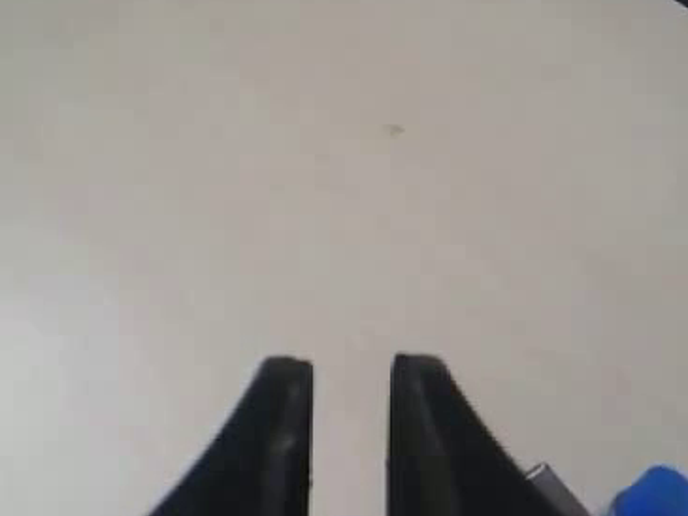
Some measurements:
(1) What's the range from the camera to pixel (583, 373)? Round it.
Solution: 32 centimetres
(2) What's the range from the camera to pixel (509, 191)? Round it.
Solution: 38 centimetres
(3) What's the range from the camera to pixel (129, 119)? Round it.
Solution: 39 centimetres
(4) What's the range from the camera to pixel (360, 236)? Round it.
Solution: 36 centimetres
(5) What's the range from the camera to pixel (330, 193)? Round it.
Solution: 37 centimetres
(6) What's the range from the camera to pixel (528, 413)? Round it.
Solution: 31 centimetres
